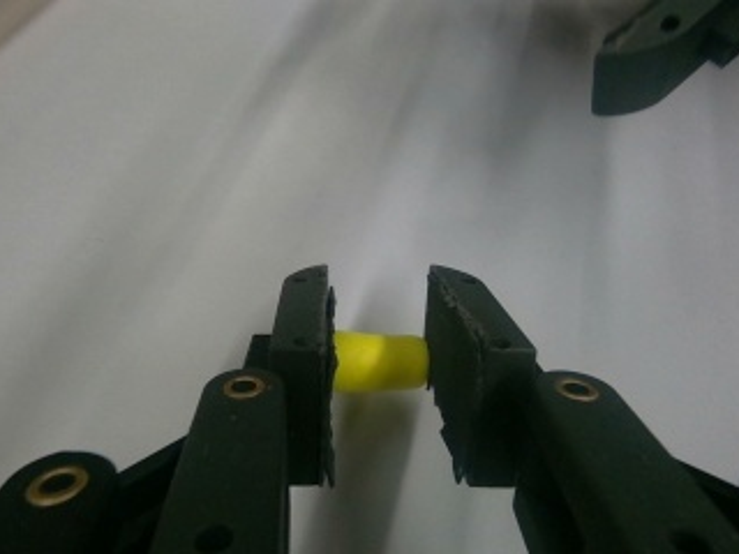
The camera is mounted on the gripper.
Between pixel 105,259 and the small yellow cylinder at pixel 377,358, the one that lies farther from the camera is pixel 105,259.
The camera is separated from pixel 675,206 by 16 cm.
Pixel 91,275 appears at a camera distance of 12 cm.
The estimated distance from the small yellow cylinder at pixel 377,358 to pixel 675,206 is 12 cm.
